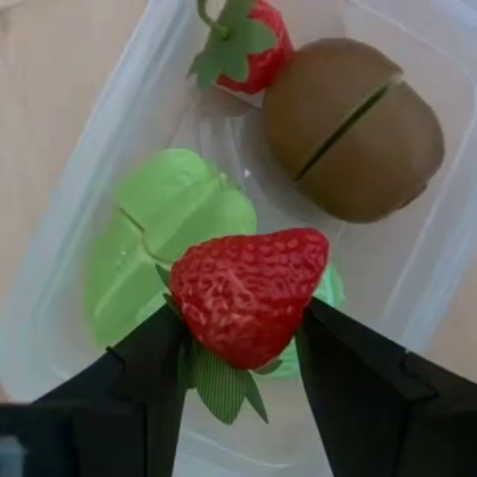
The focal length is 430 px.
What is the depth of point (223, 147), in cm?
18.0
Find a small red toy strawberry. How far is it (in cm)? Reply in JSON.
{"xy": [240, 61], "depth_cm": 14.8}
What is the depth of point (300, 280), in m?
0.09
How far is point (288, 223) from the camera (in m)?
0.18
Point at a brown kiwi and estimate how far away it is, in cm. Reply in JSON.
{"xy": [351, 123], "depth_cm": 13.6}
